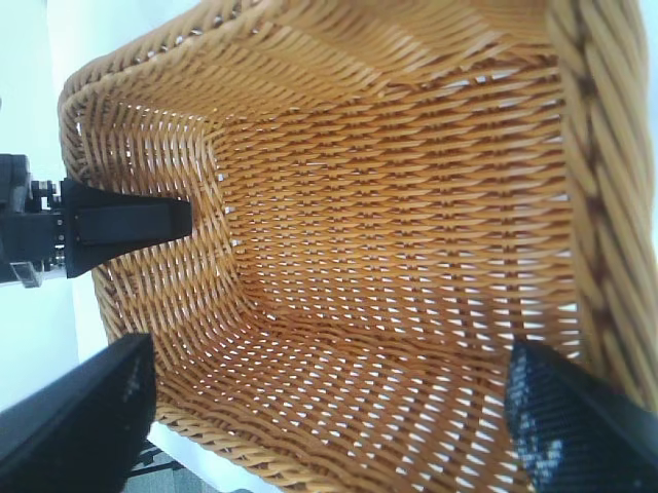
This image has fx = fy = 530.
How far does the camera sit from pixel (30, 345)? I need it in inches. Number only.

28

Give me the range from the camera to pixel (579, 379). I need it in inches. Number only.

4

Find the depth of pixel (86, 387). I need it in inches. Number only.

4

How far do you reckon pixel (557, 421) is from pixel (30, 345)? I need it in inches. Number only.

30

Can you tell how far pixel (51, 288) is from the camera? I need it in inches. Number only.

28

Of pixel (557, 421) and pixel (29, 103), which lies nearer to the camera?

pixel (557, 421)

